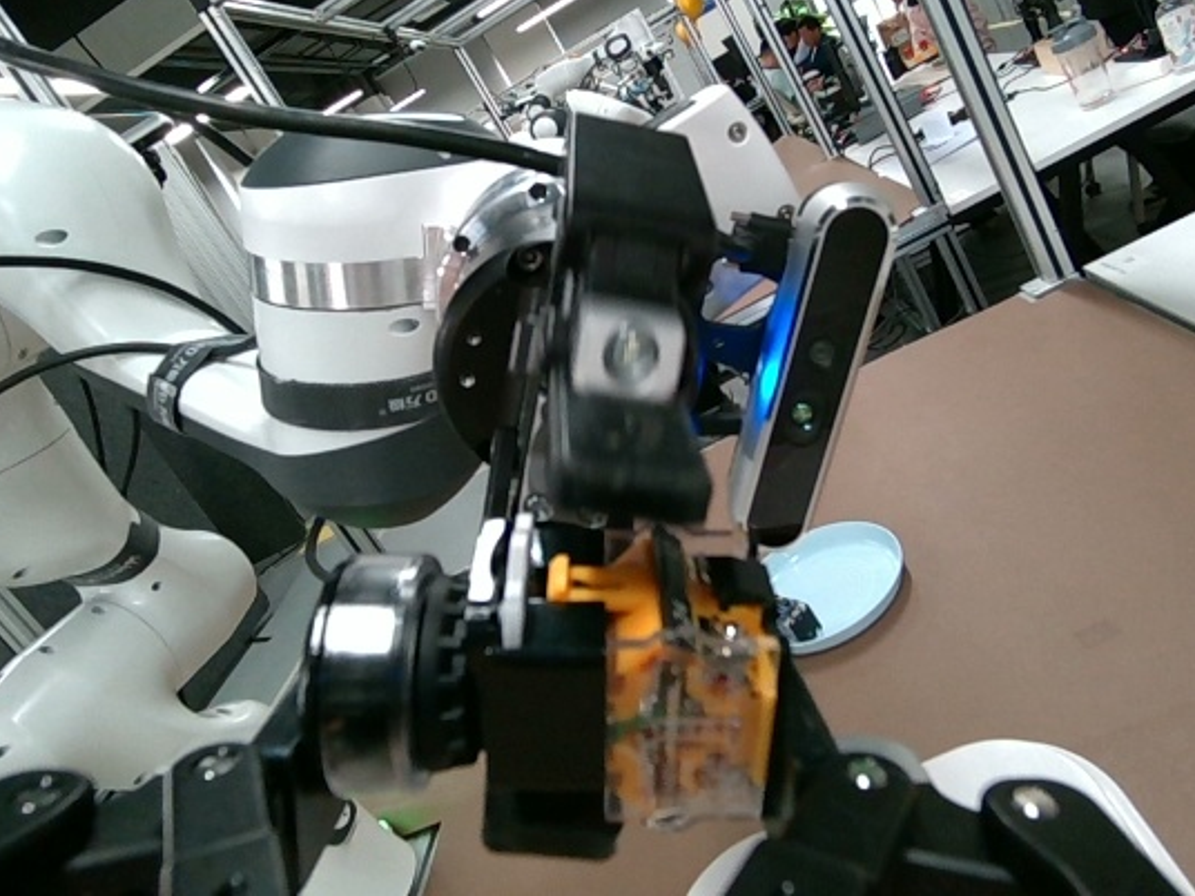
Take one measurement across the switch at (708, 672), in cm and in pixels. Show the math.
True size ~ 2.4 cm
Edge pixels: (608, 699), (778, 654)
Apparent size = sqrt((778 - 608)**2 + (699 - 654)**2) = 176 px
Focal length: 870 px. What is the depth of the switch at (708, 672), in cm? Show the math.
Distance from the camera = focal length * true size / apparent size = 870 * 2.4 / 176 = 11.9 cm
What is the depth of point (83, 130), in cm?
45.0
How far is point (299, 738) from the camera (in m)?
0.120
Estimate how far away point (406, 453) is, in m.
0.331
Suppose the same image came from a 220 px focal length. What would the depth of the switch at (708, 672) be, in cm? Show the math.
Distance from the camera = focal length * true size / apparent size = 220 * 2.4 / 176 = 3.0 cm
